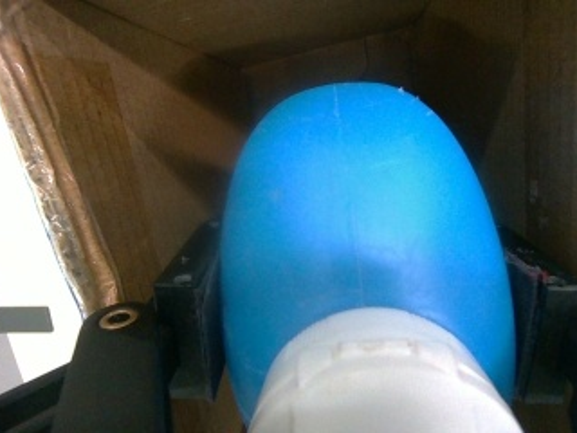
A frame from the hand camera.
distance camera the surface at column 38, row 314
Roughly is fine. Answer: 30 cm
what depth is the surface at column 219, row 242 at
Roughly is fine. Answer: 9 cm
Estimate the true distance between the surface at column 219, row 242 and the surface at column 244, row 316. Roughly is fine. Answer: 2 cm
